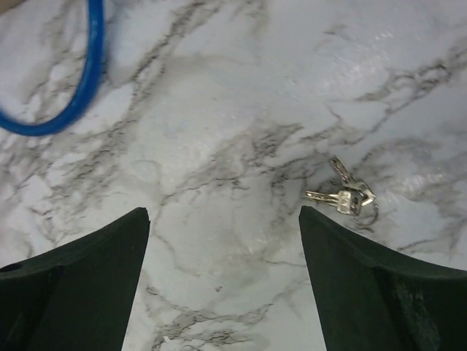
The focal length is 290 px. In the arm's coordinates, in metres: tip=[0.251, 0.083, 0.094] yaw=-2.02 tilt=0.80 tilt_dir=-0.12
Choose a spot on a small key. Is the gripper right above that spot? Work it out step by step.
Small key: pixel (347, 201)
Spot straight below the gripper: (259, 189)
Offset right in the image ≈ 0.065 m
Offset up in the image ≈ -0.006 m
Image right, in the arm's axes = (cos(yaw), sin(yaw)) = (cos(-2.02), sin(-2.02)) = (-0.434, -0.901)
Image up, in the arm's axes = (-sin(yaw), cos(yaw)) = (0.901, -0.434)
Move = offset right * image right + offset up * image up = 0.065 * (-0.434, -0.901) + (-0.006) * (0.901, -0.434) = (-0.034, -0.056) m
Goal = tip + move = (0.251, 0.083) + (-0.034, -0.056) = (0.217, 0.027) m
Length of the move = sqrt((-0.034)^2 + (-0.056)^2) = 0.066 m
Lined up (within 0.02 m)? 0.066 >= 0.02, so no
